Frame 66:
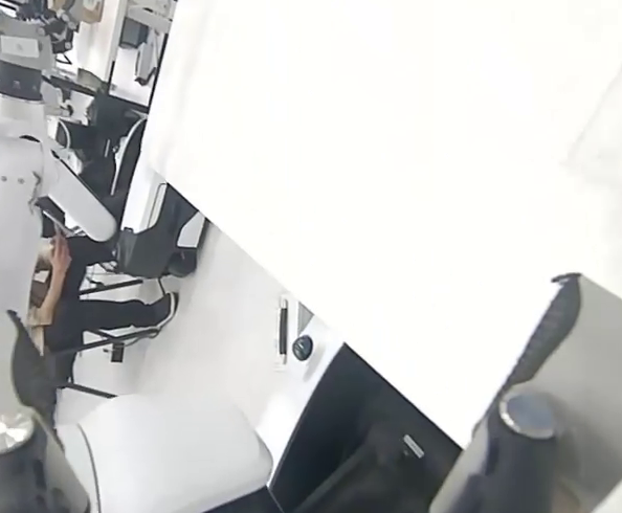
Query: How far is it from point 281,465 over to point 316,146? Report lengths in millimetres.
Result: about 670 mm
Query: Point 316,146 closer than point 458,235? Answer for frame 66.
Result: no
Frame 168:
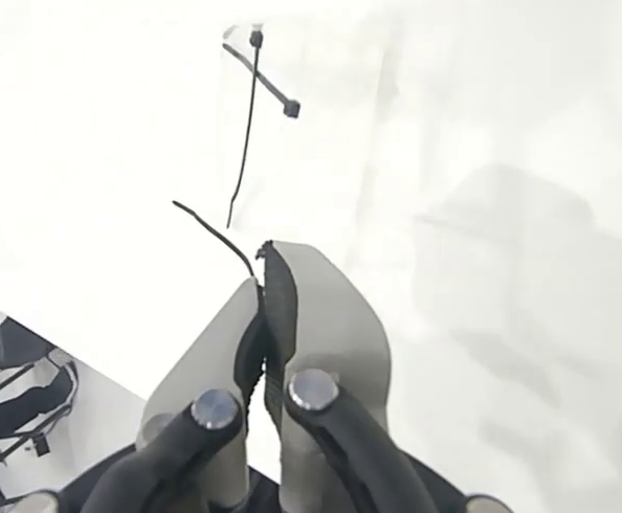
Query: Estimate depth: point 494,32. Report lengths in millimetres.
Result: about 146 mm
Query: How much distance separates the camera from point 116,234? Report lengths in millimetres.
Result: about 320 mm
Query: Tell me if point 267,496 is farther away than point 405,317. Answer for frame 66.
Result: yes
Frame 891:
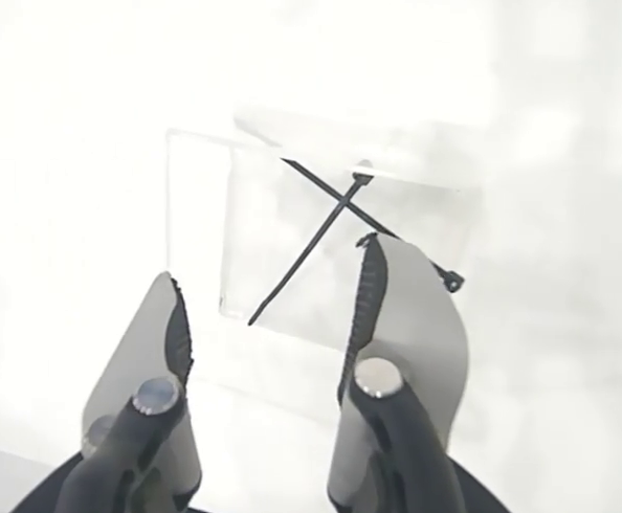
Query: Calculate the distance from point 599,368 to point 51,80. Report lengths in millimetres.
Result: about 235 mm
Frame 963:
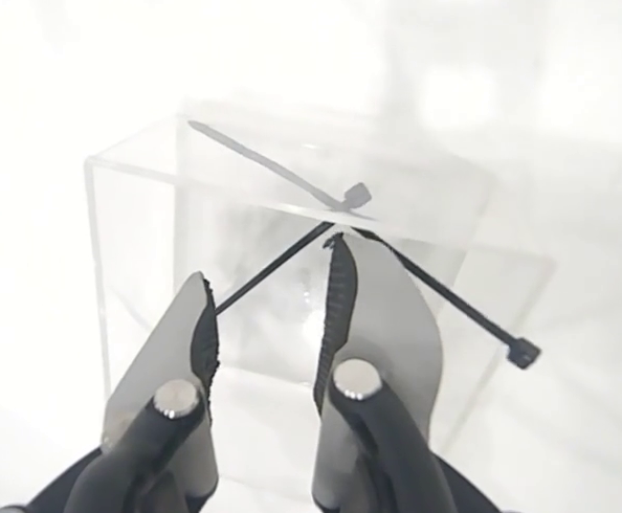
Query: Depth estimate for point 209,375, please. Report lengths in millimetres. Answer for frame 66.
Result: about 2046 mm
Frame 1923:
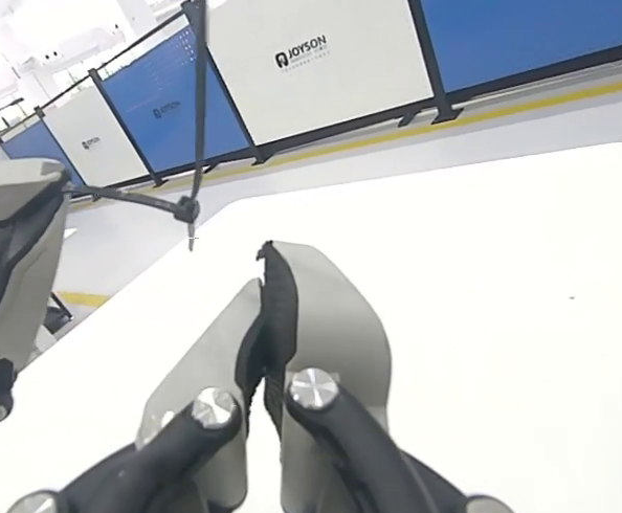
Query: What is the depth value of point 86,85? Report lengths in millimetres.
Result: about 3573 mm
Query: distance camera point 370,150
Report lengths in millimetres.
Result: about 2358 mm
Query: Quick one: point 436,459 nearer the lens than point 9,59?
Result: yes
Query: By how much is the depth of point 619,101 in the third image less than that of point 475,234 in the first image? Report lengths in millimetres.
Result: 117 mm
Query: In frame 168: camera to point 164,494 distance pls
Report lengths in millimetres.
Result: about 68 mm
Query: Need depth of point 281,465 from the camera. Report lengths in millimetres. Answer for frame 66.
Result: about 854 mm
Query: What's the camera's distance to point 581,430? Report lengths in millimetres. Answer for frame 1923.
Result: about 237 mm
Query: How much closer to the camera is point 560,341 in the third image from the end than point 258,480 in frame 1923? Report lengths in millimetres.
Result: 115 mm
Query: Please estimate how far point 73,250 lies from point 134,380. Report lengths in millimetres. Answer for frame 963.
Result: about 90 mm
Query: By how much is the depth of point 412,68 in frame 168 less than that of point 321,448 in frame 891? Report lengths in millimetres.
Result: 55 mm
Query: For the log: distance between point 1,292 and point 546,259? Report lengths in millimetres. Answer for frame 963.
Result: about 181 mm
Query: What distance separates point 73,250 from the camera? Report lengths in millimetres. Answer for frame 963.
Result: about 152 mm
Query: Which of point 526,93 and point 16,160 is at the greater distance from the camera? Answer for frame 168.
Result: point 16,160
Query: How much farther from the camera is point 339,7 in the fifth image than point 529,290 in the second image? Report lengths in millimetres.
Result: 2213 mm
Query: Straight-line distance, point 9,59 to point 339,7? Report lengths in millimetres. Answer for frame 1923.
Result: about 5771 mm
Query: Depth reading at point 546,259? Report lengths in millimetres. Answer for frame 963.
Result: about 125 mm
